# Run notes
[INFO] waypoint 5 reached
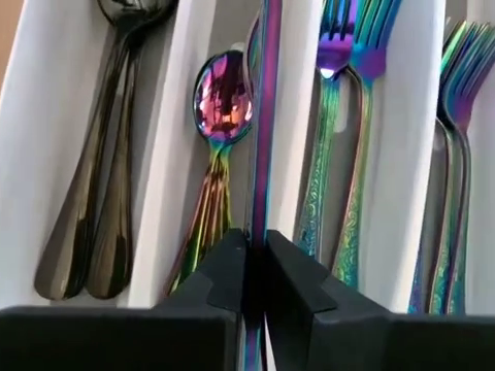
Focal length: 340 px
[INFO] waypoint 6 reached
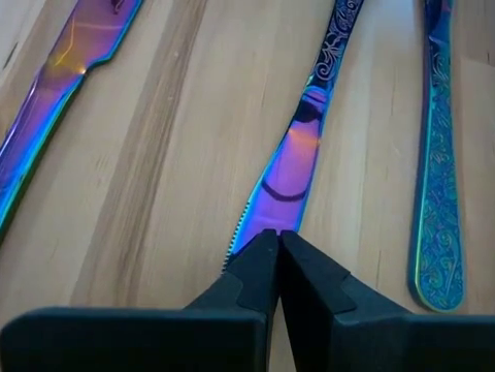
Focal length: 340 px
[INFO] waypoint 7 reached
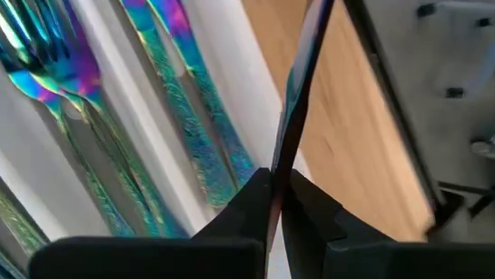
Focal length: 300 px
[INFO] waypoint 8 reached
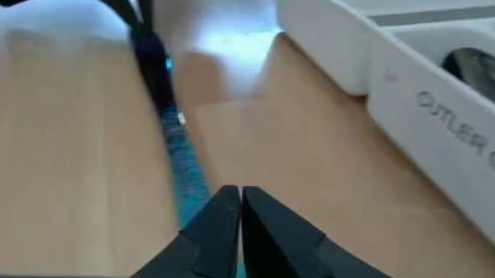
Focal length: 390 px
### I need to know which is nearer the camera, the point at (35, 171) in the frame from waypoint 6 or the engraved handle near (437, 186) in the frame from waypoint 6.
point at (35, 171) in the frame from waypoint 6

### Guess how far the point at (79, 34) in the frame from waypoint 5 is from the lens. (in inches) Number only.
6.2

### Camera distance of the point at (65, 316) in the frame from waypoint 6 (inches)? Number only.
1.4

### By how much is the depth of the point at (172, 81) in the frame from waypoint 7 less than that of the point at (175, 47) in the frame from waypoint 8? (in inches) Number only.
3.2

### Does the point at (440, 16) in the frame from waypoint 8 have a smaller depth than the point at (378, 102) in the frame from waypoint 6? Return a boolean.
False

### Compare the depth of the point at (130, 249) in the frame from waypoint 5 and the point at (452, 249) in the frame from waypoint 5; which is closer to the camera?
point at (130, 249) in the frame from waypoint 5

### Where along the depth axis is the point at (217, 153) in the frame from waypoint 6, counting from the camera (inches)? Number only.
4.5

